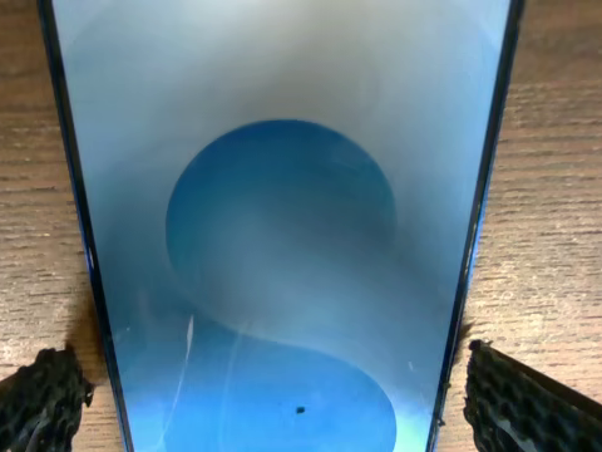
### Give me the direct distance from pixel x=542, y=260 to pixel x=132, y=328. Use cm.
Looks like 9.3 cm.

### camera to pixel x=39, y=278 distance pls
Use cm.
I'd estimate 8.5 cm.

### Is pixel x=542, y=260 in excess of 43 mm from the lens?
Yes.

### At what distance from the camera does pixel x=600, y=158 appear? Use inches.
I'd estimate 3.5 in.

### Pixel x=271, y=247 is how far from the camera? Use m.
0.082 m or so.

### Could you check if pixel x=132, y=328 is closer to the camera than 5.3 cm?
No.

